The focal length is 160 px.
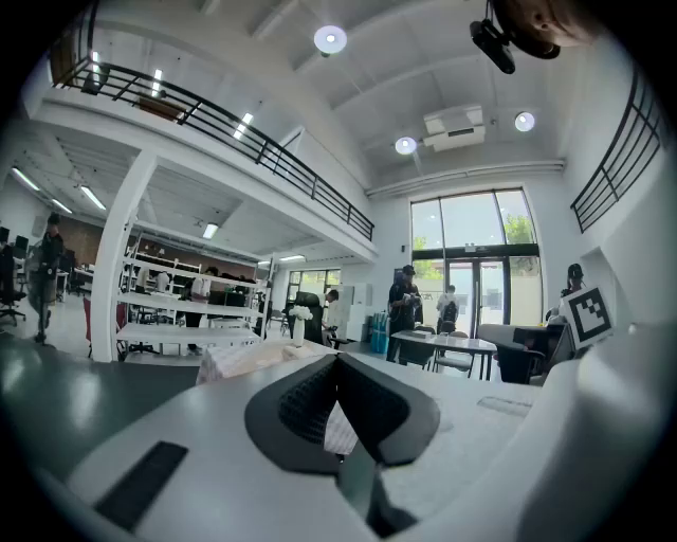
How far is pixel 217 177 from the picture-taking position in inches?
62.05

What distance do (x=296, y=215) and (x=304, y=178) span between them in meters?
1.077

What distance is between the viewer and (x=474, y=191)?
3.441 meters

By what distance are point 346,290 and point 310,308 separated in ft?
9.706

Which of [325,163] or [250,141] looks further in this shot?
[325,163]

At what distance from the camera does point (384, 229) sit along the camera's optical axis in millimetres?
4830

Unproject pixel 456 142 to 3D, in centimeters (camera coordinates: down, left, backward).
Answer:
(-329.2, -299.6, -278.6)

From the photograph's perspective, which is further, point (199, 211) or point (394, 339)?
point (199, 211)

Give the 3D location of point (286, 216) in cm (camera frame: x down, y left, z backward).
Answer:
(-93.7, 84.3, -249.8)

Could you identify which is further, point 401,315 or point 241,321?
point 241,321

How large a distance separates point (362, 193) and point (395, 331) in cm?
437.8

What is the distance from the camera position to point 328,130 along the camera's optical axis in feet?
11.008

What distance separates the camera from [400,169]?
468.2cm

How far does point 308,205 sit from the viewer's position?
267.9cm

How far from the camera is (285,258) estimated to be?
5.025 meters

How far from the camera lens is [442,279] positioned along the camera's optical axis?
12.608 feet

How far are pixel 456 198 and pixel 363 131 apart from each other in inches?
131.41
